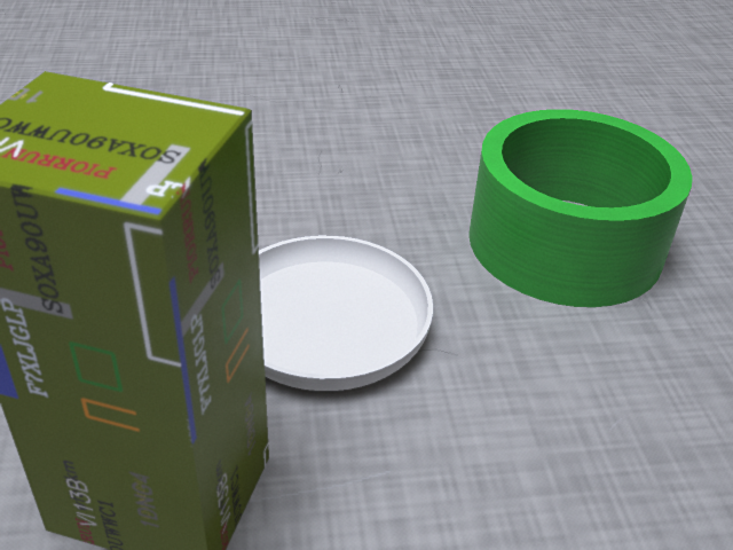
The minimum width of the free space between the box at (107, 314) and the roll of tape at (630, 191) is 0.142 m.
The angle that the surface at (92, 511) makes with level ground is 90°.
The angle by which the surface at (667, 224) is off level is 89°.
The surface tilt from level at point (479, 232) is 90°.
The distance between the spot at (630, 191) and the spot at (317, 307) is 0.170 m.
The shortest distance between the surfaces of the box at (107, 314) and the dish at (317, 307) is 0.029 m.
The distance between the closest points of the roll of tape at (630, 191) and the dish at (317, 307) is 0.040 m.
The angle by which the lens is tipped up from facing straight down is 50°.
